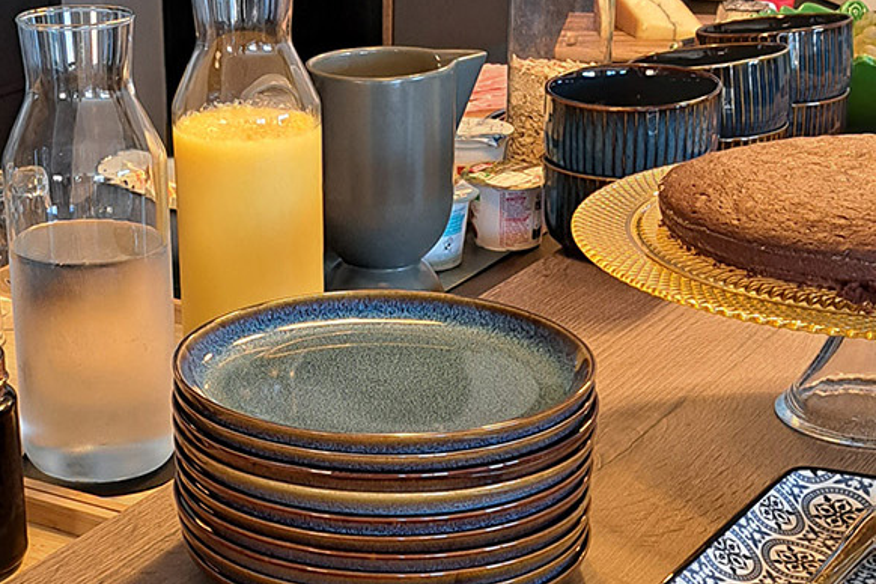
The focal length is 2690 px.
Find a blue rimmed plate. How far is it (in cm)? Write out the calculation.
Position in the image: (384, 372)
Opposite edges: (175, 368), (592, 377)
Apparent size = sqrt((592 - 175)^2 + (377 - 368)^2) = 417 px
True size: about 20.2 cm
Distance = focal length * true size / apparent size = 2690 * 20.2 / 417 = 130.3 cm
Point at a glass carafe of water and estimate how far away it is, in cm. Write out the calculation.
Position in the image: (89, 252)
Opposite edges: (77, 6), (101, 480)
Apparent size = sqrt((101 - 77)^2 + (480 - 6)^2) = 475 px
True size: about 23.8 cm
Distance = focal length * true size / apparent size = 2690 * 23.8 / 475 = 134.8 cm
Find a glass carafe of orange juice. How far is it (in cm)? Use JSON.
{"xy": [247, 149], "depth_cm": 143.4}
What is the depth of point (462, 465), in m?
1.195
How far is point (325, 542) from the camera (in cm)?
120.8
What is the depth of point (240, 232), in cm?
145.9
